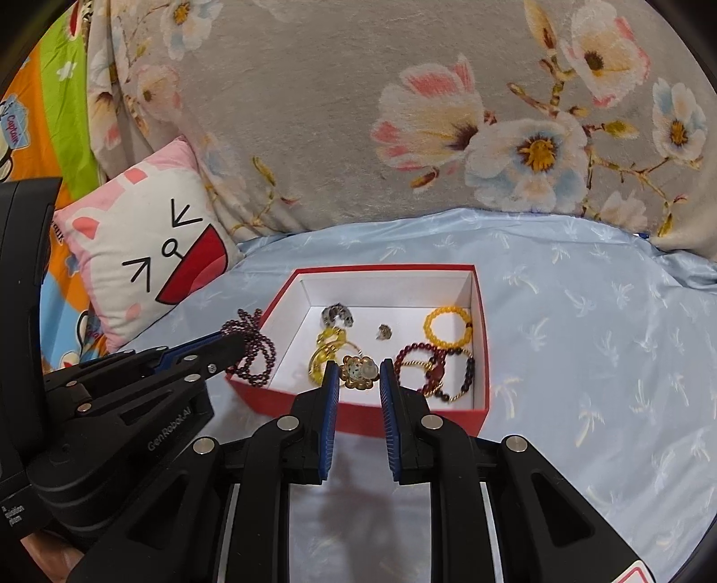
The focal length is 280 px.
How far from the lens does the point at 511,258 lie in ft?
1.165

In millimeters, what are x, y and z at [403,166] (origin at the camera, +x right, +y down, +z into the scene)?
(72, -223, 417)

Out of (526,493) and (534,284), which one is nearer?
(526,493)

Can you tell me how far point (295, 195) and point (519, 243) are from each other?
16.26 inches

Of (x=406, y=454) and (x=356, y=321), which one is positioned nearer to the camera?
(x=406, y=454)

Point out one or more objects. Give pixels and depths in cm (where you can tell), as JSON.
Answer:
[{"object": "yellow bead bracelet", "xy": [448, 326]}, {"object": "dark red bead string", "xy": [253, 348]}, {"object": "small gold brooch", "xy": [357, 370], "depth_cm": 12.7}, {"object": "gold bracelet", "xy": [327, 350]}, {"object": "red box", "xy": [359, 415], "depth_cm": 20.4}]

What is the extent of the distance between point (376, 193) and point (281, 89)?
25.4cm

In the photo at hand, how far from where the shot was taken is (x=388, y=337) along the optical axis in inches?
12.80

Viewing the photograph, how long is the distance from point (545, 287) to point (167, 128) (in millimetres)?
816

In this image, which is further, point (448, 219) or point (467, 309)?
point (448, 219)

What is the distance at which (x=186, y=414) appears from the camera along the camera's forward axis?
0.272ft

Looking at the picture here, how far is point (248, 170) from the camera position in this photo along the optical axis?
0.482 m

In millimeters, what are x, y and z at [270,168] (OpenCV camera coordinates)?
(-170, -253, 466)

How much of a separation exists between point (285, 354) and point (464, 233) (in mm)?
330

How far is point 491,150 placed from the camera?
13.79 inches

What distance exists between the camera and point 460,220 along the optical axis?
1.481 ft

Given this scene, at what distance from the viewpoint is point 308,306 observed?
39.8 centimetres

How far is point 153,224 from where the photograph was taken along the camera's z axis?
41.3 centimetres
